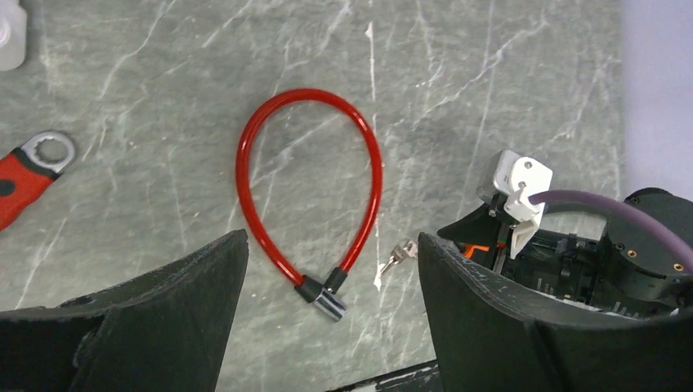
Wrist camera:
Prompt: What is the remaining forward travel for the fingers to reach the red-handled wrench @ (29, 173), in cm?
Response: 10 centimeters

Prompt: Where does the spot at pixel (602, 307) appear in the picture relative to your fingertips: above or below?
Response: Below

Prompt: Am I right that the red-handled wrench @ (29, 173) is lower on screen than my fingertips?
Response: No

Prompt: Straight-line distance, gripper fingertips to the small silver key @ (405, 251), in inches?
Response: 12 inches

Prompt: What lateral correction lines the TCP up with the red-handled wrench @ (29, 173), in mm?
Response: Left 237 millimeters

